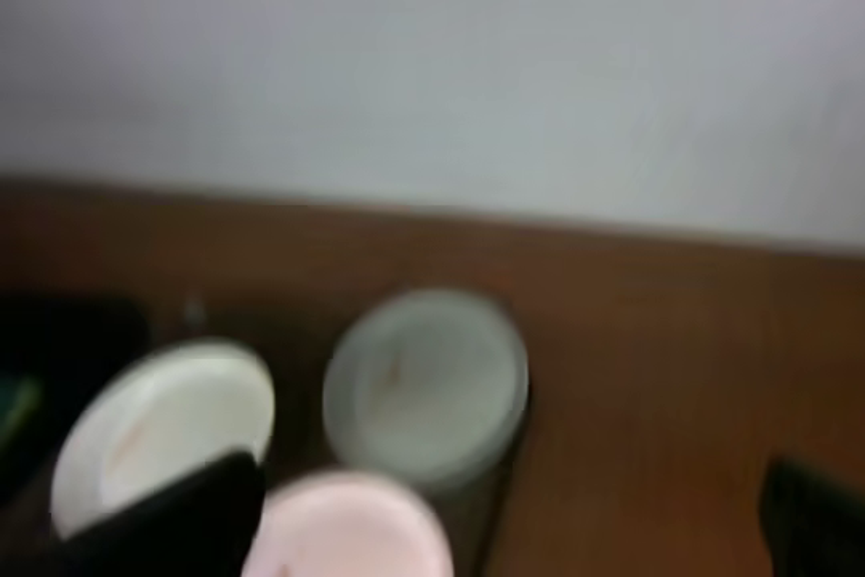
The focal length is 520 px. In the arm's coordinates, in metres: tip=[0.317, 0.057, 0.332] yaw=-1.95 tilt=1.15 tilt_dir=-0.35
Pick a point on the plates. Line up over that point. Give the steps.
Plates: at (426, 385)
Going straight down, the gripper lands: below the picture
Offset right in the picture ≈ -0.100 m
Offset up in the picture ≈ 0.215 m
Picture right, in the arm's axes = (cos(yaw), sin(yaw)) = (cos(-1.95), sin(-1.95)) = (-0.370, -0.929)
Picture up, in the arm's axes = (-sin(yaw), cos(yaw)) = (0.929, -0.370)
Move = offset right × picture right + offset up × picture up = -0.100 × (-0.370, -0.929) + 0.215 × (0.929, -0.370) = (0.237, 0.013) m
Goal = tip + move = (0.317, 0.057) + (0.237, 0.013) = (0.554, 0.070) m
Length of the move = √(0.237² + 0.013²) = 0.237 m
Lined up to begin with (within 0.02 m)? 0.237 ≥ 0.02, so no
